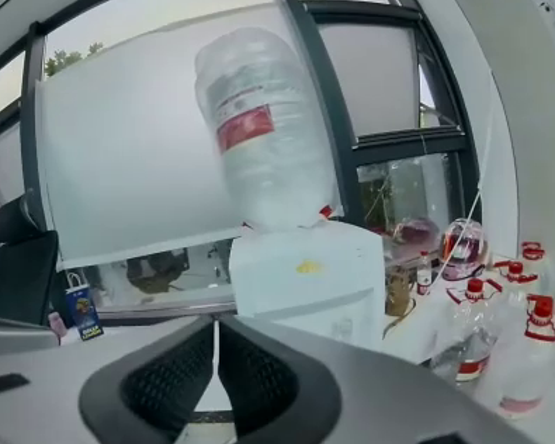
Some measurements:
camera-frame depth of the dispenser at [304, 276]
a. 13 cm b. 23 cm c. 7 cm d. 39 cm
d. 39 cm
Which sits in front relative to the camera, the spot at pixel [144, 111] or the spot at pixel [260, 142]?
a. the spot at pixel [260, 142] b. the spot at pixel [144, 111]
a. the spot at pixel [260, 142]
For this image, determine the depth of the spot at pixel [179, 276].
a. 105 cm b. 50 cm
a. 105 cm
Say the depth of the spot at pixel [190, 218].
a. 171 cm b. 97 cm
b. 97 cm
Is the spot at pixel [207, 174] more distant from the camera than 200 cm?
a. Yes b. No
b. No
